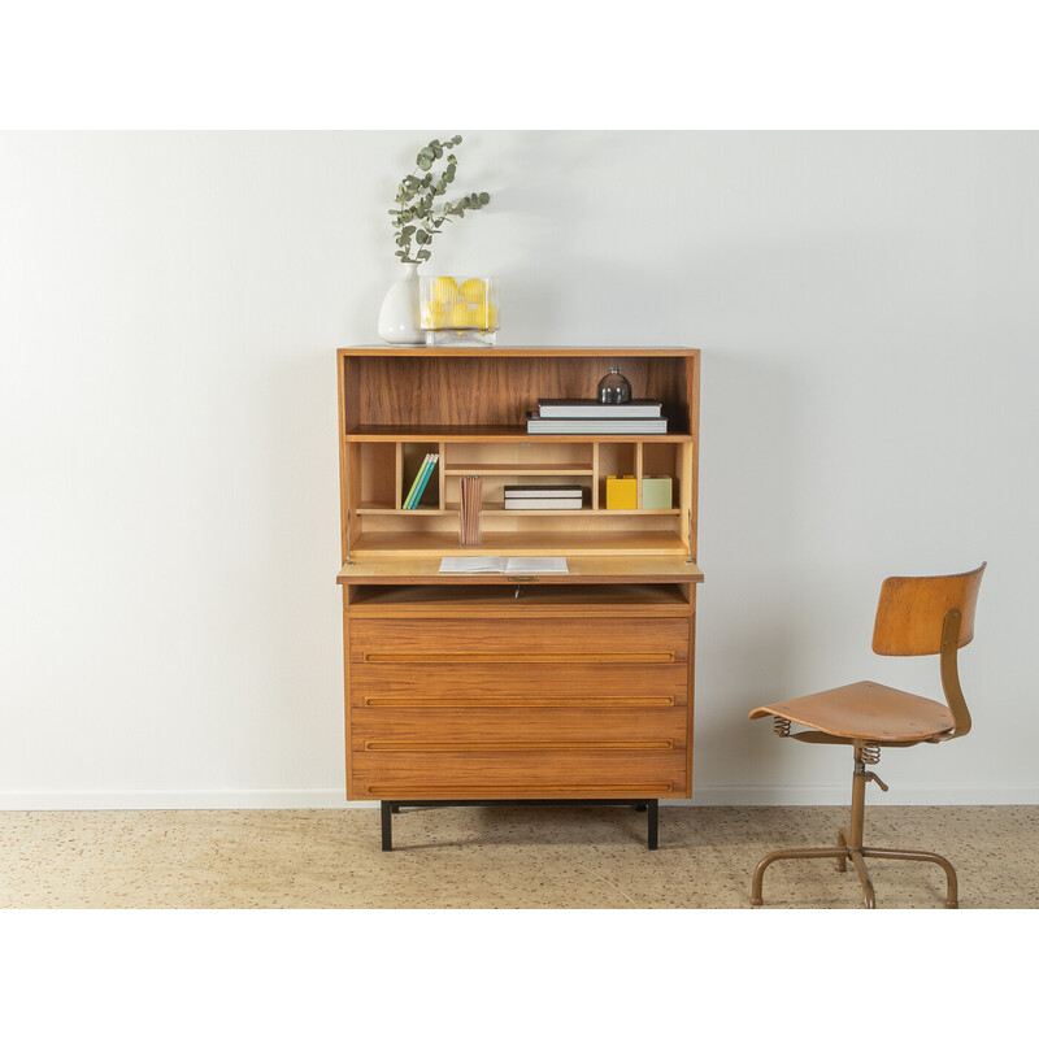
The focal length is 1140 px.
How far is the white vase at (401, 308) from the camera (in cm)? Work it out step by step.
Edge pixels: (403, 262), (410, 345)
Physical size ≈ 28.0 cm
Apparent size = sqrt((410 - 403)^2 + (345 - 262)^2) = 83 px
Depth = focal length * physical size / apparent size = 1140 * 28.0 / 83 = 384.6 cm
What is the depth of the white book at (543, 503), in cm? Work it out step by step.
Edge pixels: (504, 503), (582, 503)
Physical size ≈ 27.5 cm
Apparent size = 582 - 504 = 78 px
Depth = focal length * physical size / apparent size = 1140 * 27.5 / 78 = 401.9 cm
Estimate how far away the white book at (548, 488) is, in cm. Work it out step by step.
Edge pixels: (504, 491), (582, 491)
Physical size ≈ 27.5 cm
Apparent size = 582 - 504 = 78 px
Depth = focal length * physical size / apparent size = 1140 * 27.5 / 78 = 401.9 cm
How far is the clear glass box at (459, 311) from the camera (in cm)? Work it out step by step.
Edge pixels: (419, 311), (499, 311)
Physical size ≈ 26.5 cm
Apparent size = 499 - 419 = 80 px
Depth = focal length * physical size / apparent size = 1140 * 26.5 / 80 = 377.6 cm
